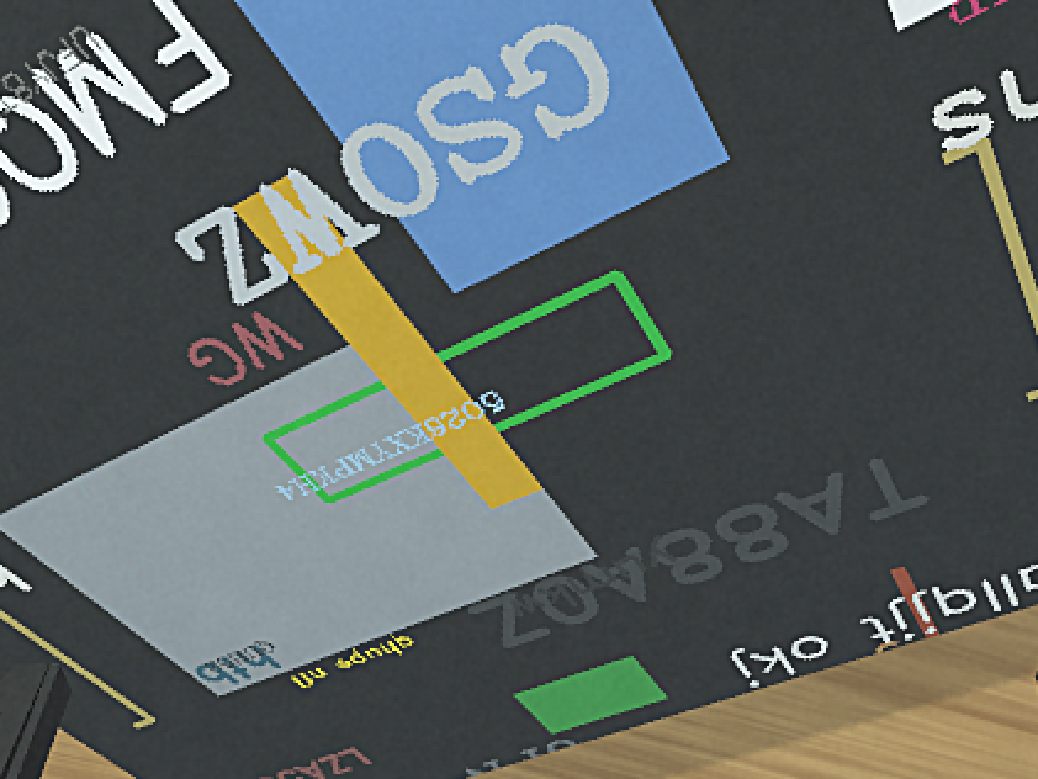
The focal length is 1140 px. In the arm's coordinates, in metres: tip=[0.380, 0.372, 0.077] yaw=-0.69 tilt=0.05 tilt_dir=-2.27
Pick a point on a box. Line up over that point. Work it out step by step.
Box: pixel (482, 361)
Where the gripper would land: (538, 299)
Error right in the picture ≈ -0.008 m
Error up in the picture ≈ -0.011 m
Picture right, in the arm's axes = (cos(yaw), sin(yaw)) = (cos(-0.69), sin(-0.69)) = (0.771, -0.637)
Picture up, in the arm's axes = (-sin(yaw), cos(yaw)) = (0.637, 0.771)
Move = error right * picture right + error up * picture up = -0.008 * (0.771, -0.637) + (-0.011) * (0.637, 0.771) = (-0.013, -0.003) m
New position = tip + move = (0.380, 0.372) + (-0.013, -0.003) = (0.367, 0.369) m
Length of the move = sqrt((-0.013)^2 + (-0.003)^2) = 0.013 m
Lined up to begin with (within 0.02 m)? 0.013 < 0.02, so yes
